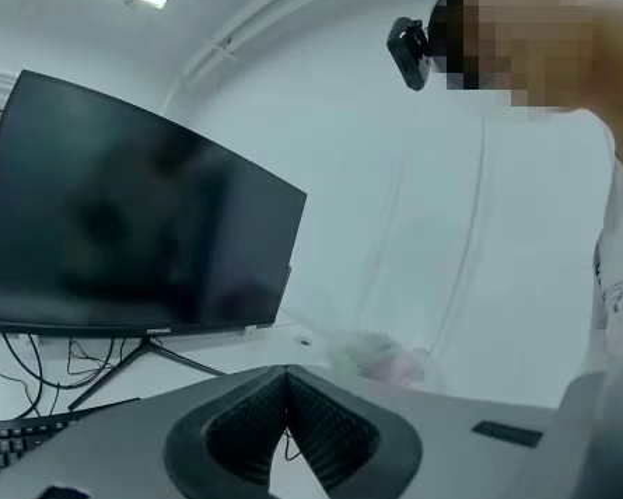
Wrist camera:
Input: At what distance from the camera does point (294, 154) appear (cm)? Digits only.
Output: 120.2
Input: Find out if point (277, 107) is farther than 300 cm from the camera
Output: No.
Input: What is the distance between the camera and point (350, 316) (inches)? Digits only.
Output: 33.1
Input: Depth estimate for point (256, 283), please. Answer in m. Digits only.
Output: 0.495
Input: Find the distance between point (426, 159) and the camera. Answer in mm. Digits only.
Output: 755
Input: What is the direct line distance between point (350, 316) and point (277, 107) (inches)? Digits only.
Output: 59.0
